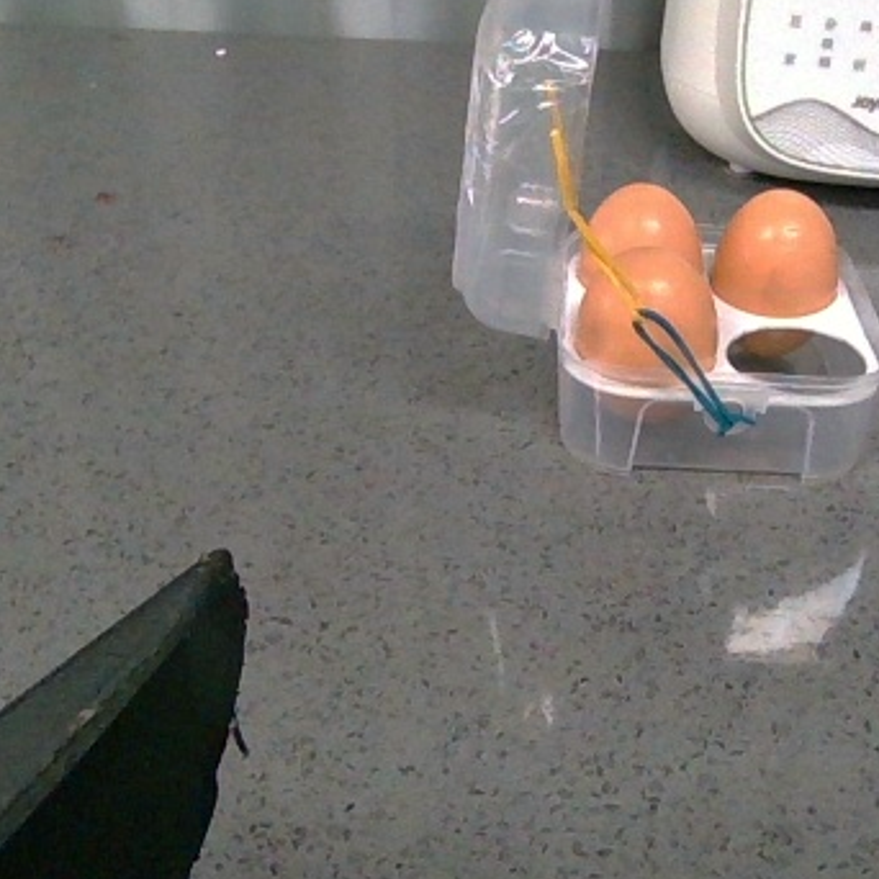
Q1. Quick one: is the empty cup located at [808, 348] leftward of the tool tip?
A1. no

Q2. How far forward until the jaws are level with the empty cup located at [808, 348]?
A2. 21.0cm

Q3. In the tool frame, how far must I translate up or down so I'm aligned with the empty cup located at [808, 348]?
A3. down by 8.6cm

